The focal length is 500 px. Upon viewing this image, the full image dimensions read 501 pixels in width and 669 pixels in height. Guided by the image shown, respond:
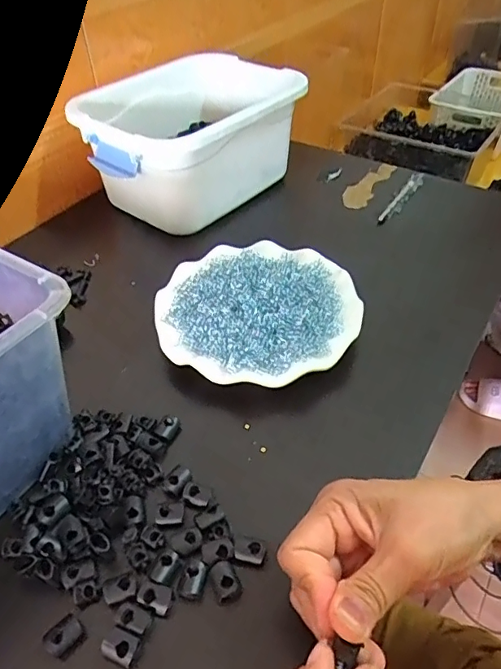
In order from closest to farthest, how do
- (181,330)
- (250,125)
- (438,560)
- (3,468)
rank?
(438,560), (3,468), (181,330), (250,125)

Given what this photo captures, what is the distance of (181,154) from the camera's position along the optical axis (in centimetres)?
49.3

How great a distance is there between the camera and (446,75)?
1.526 metres

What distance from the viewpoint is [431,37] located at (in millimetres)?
1325

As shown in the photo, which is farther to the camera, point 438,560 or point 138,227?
point 138,227

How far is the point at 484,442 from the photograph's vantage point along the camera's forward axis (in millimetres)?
1216

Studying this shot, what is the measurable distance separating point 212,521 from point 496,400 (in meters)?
1.064

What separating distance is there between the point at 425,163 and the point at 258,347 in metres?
0.790

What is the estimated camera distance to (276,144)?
0.599 meters

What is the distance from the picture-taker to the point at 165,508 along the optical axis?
34.3 cm

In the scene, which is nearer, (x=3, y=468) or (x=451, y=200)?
(x=3, y=468)

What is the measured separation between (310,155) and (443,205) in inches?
7.32

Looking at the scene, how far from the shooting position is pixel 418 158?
1.010 m

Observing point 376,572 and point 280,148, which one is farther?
point 280,148

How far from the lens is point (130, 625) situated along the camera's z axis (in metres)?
0.290

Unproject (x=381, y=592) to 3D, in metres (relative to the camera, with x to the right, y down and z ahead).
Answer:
(0.062, 0.121, 0.236)

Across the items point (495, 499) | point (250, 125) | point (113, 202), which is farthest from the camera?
point (113, 202)

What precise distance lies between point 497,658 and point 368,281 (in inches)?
16.37

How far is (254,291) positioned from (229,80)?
1.166 ft

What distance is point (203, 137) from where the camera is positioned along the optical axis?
0.503 metres

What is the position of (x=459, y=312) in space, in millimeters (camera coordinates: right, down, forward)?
(265, -28, 637)

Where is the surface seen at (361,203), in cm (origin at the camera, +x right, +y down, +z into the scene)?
(13.6, -16.1, 61.4)

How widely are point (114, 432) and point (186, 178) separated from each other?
0.274 metres
